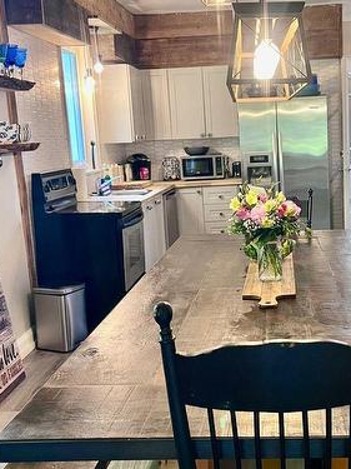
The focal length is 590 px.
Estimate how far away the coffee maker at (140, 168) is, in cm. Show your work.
Edges: (138, 153), (138, 180)
True span ≈ 31.6 cm
Apparent span = 180 − 153 = 27 px
Distance = focal length × true span / apparent span = 590 × 31.6 / 27 = 690.5 cm
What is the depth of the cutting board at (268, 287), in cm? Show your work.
Edges: (242, 285), (296, 285)
True span ≈ 20.9 cm
Apparent span = 296 − 242 = 54 px
Distance = focal length × true span / apparent span = 590 × 20.9 / 54 = 228.4 cm
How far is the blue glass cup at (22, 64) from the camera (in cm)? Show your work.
Edges: (23, 47), (20, 77)
True span ≈ 18.9 cm
Apparent span = √((23 − 20)² + (77 − 47)²) = 30 px
Distance = focal length × true span / apparent span = 590 × 18.9 / 30 = 371.7 cm
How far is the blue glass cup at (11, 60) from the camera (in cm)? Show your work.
Edges: (12, 44), (8, 74)
True span ≈ 18.3 cm
Apparent span = √((12 − 8)² + (74 − 44)²) = 30 px
Distance = focal length × true span / apparent span = 590 × 18.3 / 30 = 359.9 cm
